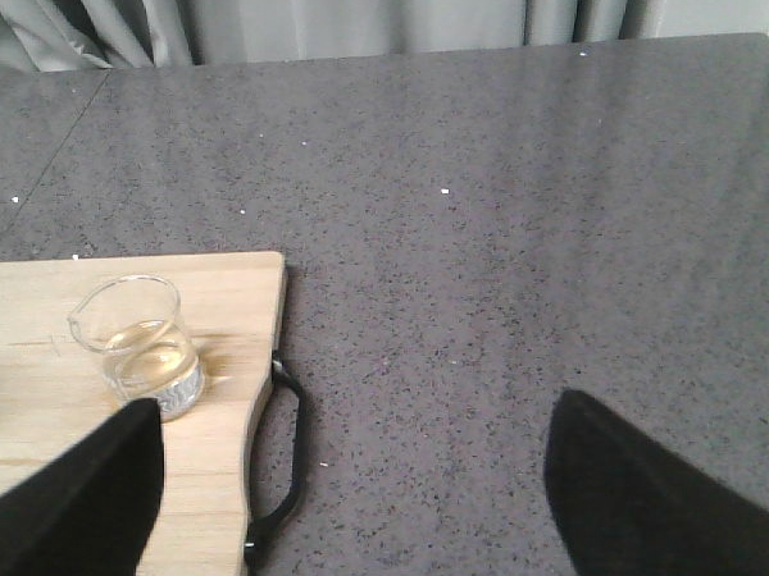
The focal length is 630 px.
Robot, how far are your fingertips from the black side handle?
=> ~187 millimetres
